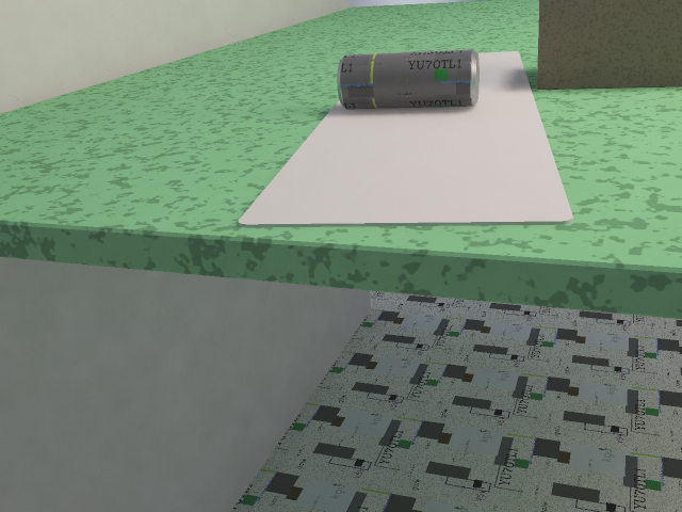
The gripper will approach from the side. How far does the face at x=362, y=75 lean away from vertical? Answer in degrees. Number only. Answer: 24
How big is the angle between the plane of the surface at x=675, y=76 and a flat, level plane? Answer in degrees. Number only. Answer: 90
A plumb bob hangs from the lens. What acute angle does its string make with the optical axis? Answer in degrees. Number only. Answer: 67
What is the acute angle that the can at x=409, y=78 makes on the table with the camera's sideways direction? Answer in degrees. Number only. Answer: 14
